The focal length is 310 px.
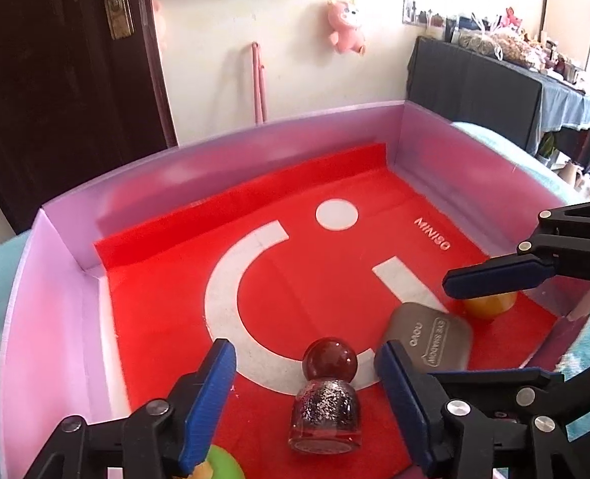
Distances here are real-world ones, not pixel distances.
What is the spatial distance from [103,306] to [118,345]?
37mm

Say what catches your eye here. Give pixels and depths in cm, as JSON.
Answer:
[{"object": "orange ball", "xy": [489, 306], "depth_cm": 14.7}, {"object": "pink box", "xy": [56, 298], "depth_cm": 15.0}, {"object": "glitter bottle", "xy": [326, 411], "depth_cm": 10.8}]

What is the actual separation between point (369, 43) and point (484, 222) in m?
1.224

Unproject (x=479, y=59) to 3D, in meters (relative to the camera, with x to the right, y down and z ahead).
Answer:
(0.691, -0.710, 0.889)

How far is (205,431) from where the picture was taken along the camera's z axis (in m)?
0.076

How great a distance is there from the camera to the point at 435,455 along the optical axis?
0.182ft

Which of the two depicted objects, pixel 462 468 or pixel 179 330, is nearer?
pixel 462 468

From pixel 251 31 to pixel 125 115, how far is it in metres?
0.547

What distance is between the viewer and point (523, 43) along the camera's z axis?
924 mm

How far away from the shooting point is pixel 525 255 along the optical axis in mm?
120

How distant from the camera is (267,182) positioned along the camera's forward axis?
22.9 centimetres

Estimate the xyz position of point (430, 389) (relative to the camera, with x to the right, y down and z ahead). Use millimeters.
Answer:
(40, 44, 79)

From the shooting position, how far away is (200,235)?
0.725ft

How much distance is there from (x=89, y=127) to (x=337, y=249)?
84.8 cm

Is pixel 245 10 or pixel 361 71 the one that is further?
pixel 361 71

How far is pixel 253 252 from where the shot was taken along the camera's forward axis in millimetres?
211

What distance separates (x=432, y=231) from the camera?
216 millimetres

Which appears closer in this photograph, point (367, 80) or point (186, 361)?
point (186, 361)
